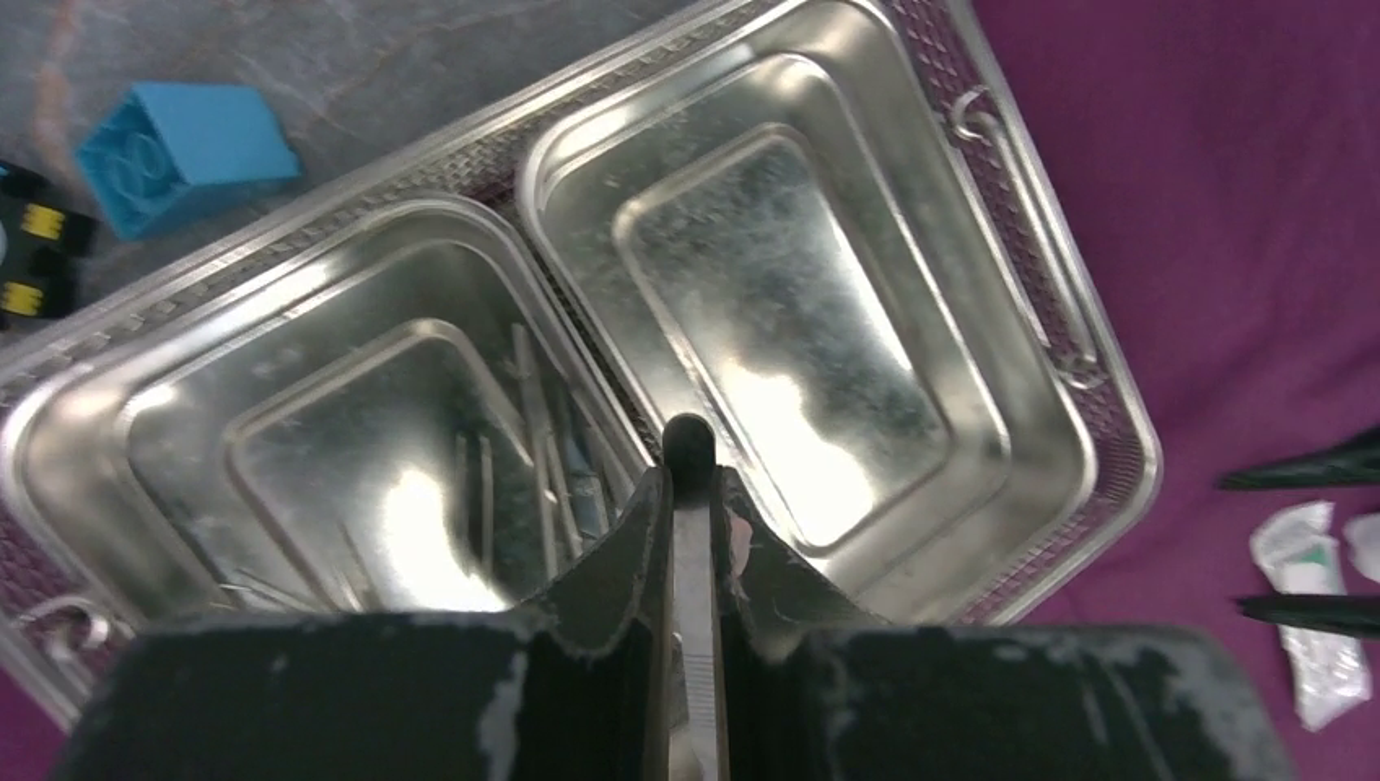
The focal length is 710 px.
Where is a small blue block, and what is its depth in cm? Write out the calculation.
Pixel: (184, 155)
Edges: (88, 181), (270, 112)
Apparent span = √((270 - 88)² + (181 - 112)²) = 195 px
True span ≈ 6.1 cm
Depth = focal length · true span / apparent span = 710 · 6.1 / 195 = 22.2 cm
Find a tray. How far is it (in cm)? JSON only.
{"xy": [69, 614], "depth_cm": 18.8}
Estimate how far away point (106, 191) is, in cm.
23.0
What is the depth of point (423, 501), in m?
0.27
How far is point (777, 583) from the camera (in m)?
0.09
